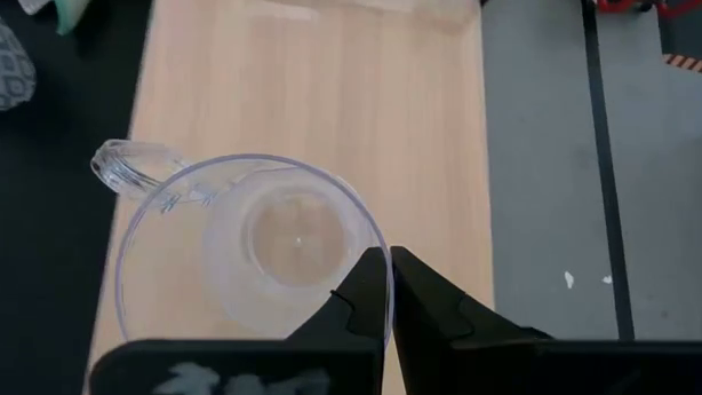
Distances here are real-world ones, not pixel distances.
* **direct distance point (120, 289)–point (633, 259):** 1.62 metres
* **line length point (564, 16) to point (502, 116):** 0.61 metres
* **point (502, 116) depth:** 1.34 metres
* **point (477, 71) distance to camera:** 0.24 metres
* **camera-to-point (524, 124) distance:** 1.35 metres
